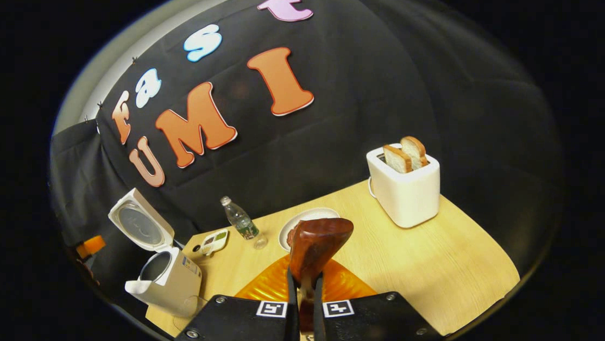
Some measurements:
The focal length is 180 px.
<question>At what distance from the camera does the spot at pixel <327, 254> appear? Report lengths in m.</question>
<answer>about 0.083 m</answer>
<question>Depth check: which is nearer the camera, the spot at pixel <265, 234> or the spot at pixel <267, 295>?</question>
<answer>the spot at pixel <267, 295></answer>
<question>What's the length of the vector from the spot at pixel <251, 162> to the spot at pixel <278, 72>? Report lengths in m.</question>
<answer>about 0.398 m</answer>
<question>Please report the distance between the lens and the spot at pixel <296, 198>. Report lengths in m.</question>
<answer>about 0.716 m</answer>
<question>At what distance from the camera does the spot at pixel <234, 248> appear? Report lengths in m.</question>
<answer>about 0.556 m</answer>
